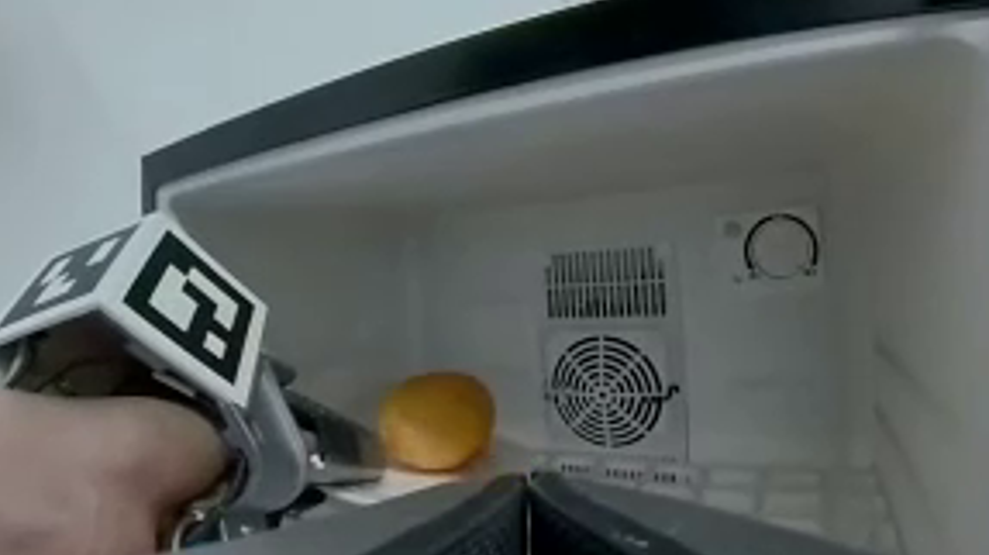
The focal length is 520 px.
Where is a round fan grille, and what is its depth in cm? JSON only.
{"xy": [611, 398], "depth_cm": 33.1}
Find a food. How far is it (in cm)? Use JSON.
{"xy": [435, 422], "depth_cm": 28.5}
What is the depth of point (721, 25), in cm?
12.4
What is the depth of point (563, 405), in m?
0.35
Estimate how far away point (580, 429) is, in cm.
34.2
